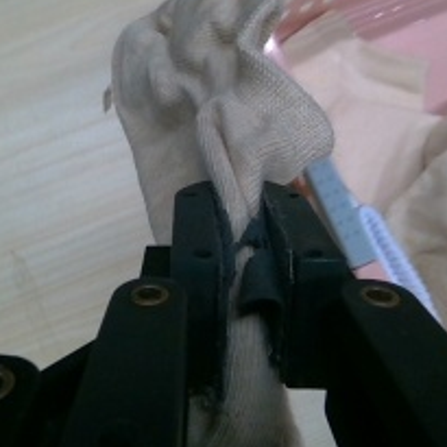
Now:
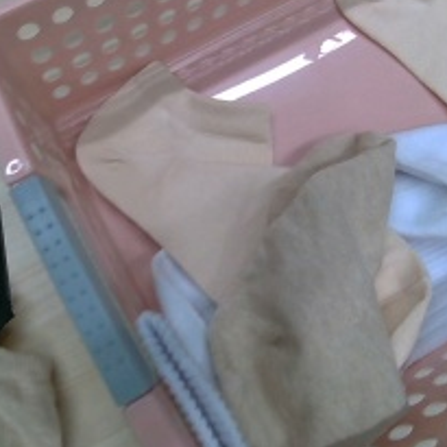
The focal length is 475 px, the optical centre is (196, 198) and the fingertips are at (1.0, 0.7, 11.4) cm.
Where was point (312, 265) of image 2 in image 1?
out of view
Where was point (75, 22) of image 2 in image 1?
out of view
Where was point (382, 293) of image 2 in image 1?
out of view
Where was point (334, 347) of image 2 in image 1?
out of view
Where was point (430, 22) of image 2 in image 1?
out of view
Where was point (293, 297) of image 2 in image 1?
out of view
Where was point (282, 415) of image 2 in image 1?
[439, 304]
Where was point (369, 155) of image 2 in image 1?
out of view
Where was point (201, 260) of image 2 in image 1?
[363, 183]
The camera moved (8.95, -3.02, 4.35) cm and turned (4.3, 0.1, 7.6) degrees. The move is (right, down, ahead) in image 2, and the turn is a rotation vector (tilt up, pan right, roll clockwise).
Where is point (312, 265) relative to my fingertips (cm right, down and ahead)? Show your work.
Match in image 1: out of view, so can't triangulate
Depth ≈ 18.4 cm
Right of the camera = (x - centre x) * depth / focal length = (312 - 196) * 18.4 / 475 = 4.5 cm
Down from the camera = (y - centre y) * depth / focal length = (265 - 198) * 18.4 / 475 = 2.6 cm
From the fingertips = (right, down, depth) - fingertips = (4.5, 2.6, 18.4) - (1.0, 0.7, 11.4) = (3.5, 1.9, 7.0) cm
If I closed now, would that point be between the fingertips? no
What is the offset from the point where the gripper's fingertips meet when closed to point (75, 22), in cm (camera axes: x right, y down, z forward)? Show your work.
Match in image 1: out of view, so can't triangulate
Depth ≈ 19.7 cm
Right of the camera = (x - centre x) * depth / focal length = (75 - 196) * 19.7 / 475 = -5.0 cm
Down from the camera = (y - centre y) * depth / focal length = (22 - 198) * 19.7 / 475 = -7.3 cm
From the fingertips = (right, down, depth) - fingertips = (-5.0, -7.3, 19.7) - (1.0, 0.7, 11.4) = (-6.0, -8.0, 8.3) cm
If I closed now, would that point be between the fingertips? no
